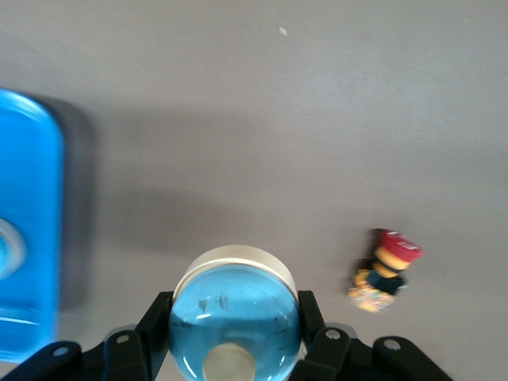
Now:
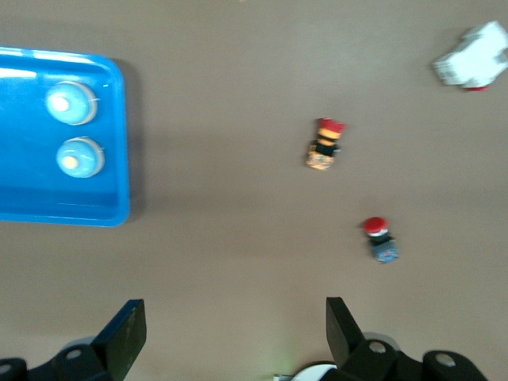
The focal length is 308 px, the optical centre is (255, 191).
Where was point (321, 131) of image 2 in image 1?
[380, 253]
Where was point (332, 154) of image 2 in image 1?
[391, 291]
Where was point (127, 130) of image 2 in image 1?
[66, 211]
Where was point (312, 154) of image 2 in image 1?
[361, 286]
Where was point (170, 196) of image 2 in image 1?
[127, 315]
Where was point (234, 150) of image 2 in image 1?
hidden
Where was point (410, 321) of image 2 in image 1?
out of view
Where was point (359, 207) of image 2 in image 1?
hidden
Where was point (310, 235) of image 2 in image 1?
out of view
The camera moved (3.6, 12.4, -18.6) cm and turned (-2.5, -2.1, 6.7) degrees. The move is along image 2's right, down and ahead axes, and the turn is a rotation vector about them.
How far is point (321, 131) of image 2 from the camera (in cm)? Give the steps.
Same point in image 1: (380, 253)
Lens distortion: small
Corrected for the turn = (380, 253) rotated by (2.5, 2.1, -6.7) degrees = (398, 224)
Parallax in y = 224 - 131 = 93 px
Pixels from centre = 224 - 191 = 33 px
Depth = (focal length * move down - pixels from centre * move ahead) / parallax = (308 * 12.4 - 33 * (-18.6)) / 93 = (3819.2 - (-613.8)) / 93 = 4433 / 93 = 47.7 cm
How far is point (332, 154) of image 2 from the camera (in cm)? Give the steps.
Same point in image 1: (391, 291)
Lens distortion: small
Corrected for the turn = (391, 291) rotated by (2.5, 2.1, -6.7) degrees = (413, 261)
Parallax in y = 261 - 154 = 107 px
Pixels from centre = 261 - 191 = 70 px
Depth = (focal length * move down - pixels from centre * move ahead) / parallax = (308 * 12.4 - 70 * (-18.6)) / 107 = (3819.2 - (-1302)) / 107 = 5121.2 / 107 = 47.9 cm
